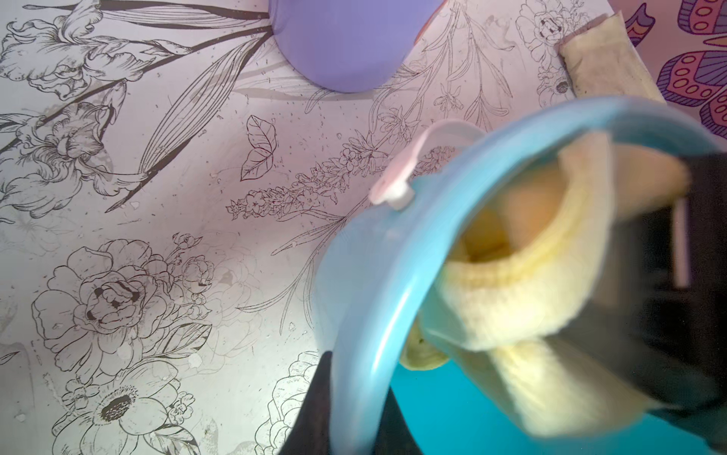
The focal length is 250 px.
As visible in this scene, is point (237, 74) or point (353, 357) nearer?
point (353, 357)

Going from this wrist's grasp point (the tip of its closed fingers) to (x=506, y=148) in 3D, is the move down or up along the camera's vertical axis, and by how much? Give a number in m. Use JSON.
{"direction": "up", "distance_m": 0.068}

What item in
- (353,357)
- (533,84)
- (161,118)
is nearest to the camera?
(353,357)

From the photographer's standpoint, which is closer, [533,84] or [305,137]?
[305,137]

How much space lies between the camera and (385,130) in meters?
0.294

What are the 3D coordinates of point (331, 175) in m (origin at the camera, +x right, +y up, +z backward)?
(-0.022, 0.048, -0.275)

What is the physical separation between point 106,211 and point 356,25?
263 mm

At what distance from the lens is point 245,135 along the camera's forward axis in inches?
10.31

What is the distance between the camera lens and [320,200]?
27.0cm

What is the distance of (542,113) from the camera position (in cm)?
6.7

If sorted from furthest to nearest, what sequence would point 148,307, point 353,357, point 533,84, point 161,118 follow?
point 533,84 → point 161,118 → point 148,307 → point 353,357

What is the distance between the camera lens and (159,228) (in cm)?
23.7

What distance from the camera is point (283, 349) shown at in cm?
24.6

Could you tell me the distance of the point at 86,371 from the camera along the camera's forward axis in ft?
0.701

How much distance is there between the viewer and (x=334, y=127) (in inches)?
11.11

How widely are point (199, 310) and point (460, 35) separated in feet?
1.404

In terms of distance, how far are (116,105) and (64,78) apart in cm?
4.8

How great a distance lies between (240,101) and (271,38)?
0.078 metres

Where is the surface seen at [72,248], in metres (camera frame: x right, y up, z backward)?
(-0.243, -0.020, -0.222)

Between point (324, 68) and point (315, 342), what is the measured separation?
254 millimetres

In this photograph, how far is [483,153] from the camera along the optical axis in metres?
0.063

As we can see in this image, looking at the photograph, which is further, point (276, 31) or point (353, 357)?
point (276, 31)

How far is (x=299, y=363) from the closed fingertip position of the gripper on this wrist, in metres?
0.177

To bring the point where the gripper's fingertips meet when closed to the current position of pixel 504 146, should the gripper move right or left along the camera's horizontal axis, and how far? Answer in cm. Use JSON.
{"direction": "right", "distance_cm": 3.8}

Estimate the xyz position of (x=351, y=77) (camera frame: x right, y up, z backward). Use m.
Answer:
(0.001, 0.139, -0.259)

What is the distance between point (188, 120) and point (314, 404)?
27.6 centimetres

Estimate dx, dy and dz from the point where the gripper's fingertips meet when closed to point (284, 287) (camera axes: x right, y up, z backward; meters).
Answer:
(-0.066, -0.009, -0.157)
